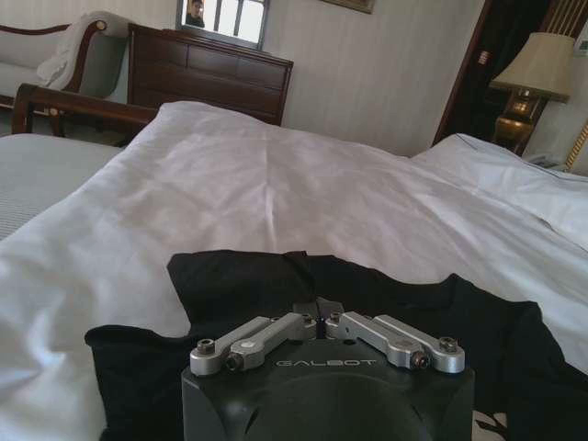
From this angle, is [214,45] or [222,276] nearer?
[222,276]

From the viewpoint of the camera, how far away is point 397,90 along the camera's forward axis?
10.907 ft

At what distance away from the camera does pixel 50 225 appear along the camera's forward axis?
16.00 inches

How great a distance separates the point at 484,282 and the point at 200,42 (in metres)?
2.621

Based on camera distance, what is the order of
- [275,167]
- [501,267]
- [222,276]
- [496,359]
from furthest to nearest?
[275,167] → [501,267] → [496,359] → [222,276]

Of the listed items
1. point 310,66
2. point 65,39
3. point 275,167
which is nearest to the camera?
point 275,167

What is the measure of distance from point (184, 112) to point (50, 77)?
1836mm

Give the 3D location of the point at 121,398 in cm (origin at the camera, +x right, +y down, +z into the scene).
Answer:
(-11.0, 10.9, 22.8)

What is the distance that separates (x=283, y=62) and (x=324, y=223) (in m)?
2.408

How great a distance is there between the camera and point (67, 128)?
2.814 meters

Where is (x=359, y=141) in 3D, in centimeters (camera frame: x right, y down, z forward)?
(60.4, -81.1, 348.0)

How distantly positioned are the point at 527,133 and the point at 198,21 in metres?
2.522

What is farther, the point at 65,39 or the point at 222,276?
the point at 65,39

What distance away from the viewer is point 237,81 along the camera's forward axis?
8.797 ft

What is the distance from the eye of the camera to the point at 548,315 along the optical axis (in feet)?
1.646

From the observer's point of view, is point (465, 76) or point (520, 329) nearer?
point (520, 329)

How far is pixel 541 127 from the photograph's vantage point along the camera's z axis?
232.1 cm

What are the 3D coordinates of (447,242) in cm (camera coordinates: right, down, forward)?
(26.3, 2.8, 63.1)

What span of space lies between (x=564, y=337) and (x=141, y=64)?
2.849 m

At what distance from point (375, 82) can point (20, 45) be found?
9.287ft

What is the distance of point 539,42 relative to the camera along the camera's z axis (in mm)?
2027

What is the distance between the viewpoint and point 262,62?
265.5cm

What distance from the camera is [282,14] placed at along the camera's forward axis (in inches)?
116.21
